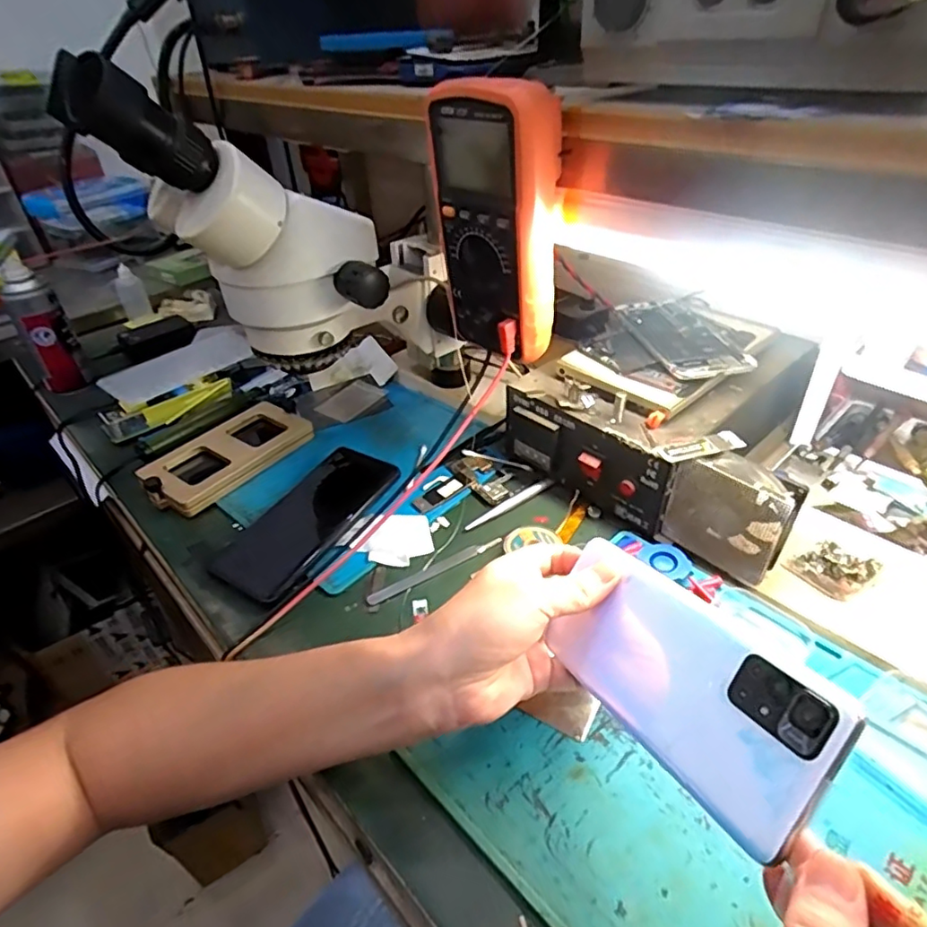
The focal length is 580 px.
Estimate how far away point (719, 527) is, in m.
0.416
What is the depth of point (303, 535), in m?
0.498
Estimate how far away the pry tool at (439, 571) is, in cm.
46.1
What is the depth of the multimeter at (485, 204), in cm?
41.0
